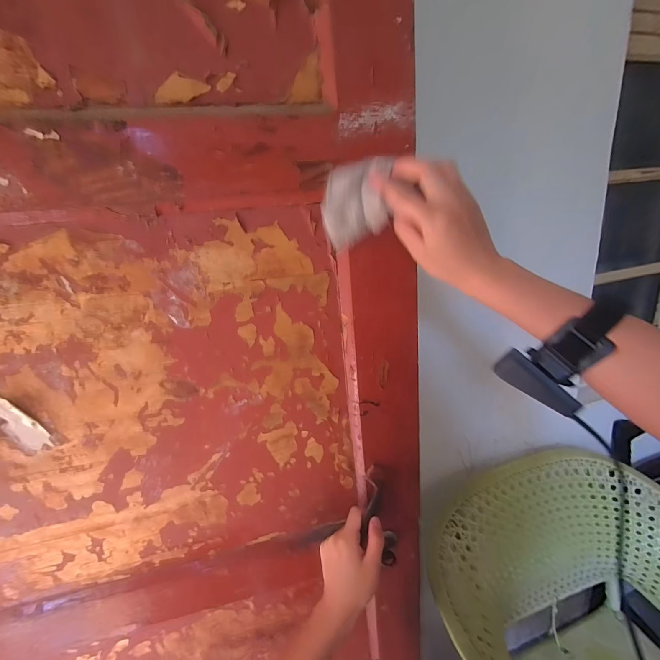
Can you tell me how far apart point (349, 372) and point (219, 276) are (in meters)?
0.182

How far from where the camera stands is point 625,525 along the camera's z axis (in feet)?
2.579

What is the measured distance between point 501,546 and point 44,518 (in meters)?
0.842

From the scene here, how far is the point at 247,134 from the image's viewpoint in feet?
0.943

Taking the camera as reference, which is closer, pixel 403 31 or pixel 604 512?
pixel 403 31

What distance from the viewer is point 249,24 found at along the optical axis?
0.903 ft

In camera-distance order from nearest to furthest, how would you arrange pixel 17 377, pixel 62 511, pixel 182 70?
1. pixel 182 70
2. pixel 17 377
3. pixel 62 511

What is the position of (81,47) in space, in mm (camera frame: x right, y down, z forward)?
(-200, -227, 258)

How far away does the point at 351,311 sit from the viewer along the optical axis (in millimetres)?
359

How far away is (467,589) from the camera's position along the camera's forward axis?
0.643 meters

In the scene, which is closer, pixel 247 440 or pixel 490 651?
pixel 247 440

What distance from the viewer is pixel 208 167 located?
0.290 meters

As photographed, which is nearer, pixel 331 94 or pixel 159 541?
pixel 331 94

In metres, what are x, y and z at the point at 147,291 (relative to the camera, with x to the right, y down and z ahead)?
(-0.181, -0.039, 0.320)

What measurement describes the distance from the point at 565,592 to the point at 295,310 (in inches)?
39.07

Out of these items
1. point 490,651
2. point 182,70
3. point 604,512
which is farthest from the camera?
point 604,512

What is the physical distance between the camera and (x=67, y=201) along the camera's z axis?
10.89 inches

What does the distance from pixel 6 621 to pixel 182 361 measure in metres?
0.387

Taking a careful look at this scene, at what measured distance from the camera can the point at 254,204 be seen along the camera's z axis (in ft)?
1.031

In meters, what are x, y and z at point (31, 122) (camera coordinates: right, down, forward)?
(-0.238, -0.166, 0.257)

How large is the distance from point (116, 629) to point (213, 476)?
25.8 centimetres

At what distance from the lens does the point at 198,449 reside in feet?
1.245

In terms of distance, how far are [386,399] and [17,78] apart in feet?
1.473
